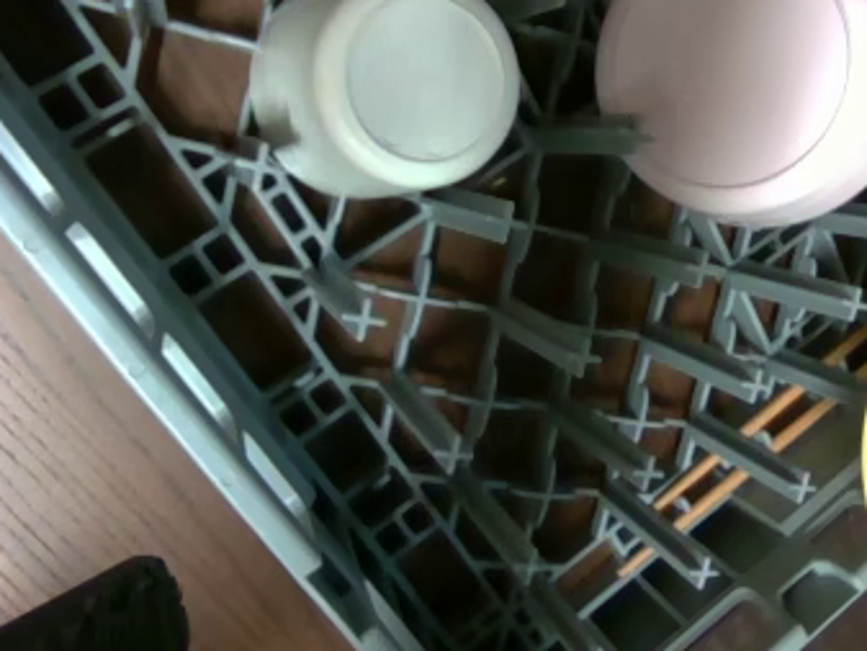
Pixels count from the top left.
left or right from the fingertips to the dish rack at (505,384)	Left.
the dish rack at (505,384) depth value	37.0cm.
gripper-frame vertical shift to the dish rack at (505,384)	11.8cm down.
